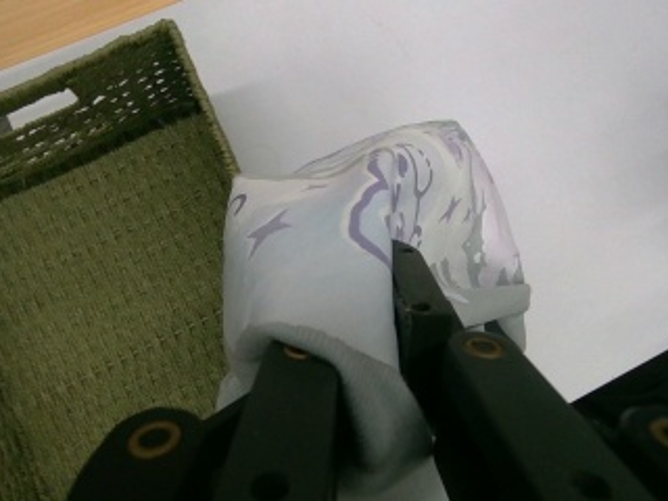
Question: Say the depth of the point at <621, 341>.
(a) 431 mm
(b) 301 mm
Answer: (a)

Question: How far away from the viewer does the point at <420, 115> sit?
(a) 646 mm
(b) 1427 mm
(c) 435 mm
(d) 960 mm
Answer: (c)

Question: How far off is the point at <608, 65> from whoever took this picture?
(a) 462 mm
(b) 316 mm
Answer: (a)

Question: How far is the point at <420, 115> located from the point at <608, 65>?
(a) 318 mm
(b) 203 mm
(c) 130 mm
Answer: (b)

